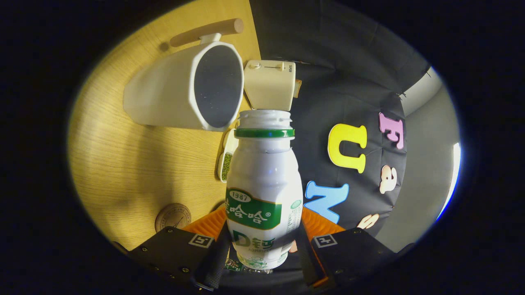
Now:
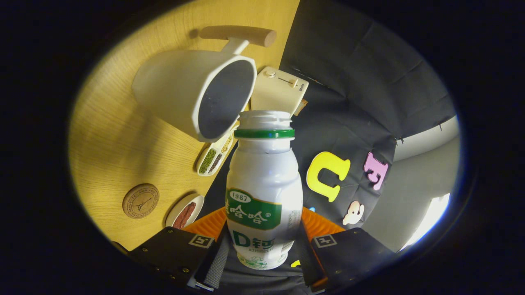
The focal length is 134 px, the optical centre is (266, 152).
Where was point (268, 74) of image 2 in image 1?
[253, 66]
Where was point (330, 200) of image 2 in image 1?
[360, 171]
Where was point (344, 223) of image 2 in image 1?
[382, 191]
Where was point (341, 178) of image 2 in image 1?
[363, 146]
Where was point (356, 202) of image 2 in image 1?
[386, 167]
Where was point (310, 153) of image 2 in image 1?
[324, 129]
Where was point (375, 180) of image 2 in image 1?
[396, 139]
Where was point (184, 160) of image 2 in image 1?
[204, 171]
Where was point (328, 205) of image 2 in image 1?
[360, 177]
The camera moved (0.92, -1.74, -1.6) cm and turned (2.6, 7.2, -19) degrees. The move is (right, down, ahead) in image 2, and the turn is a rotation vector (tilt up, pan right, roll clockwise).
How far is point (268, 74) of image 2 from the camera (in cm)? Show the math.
Match in image 1: (253, 66)
Lens distortion: too large to triangulate
Estimated depth: about 39.5 cm
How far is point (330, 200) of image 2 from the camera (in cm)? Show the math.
Match in image 1: (360, 171)
Lens distortion: too large to triangulate
Estimated depth: about 80.2 cm
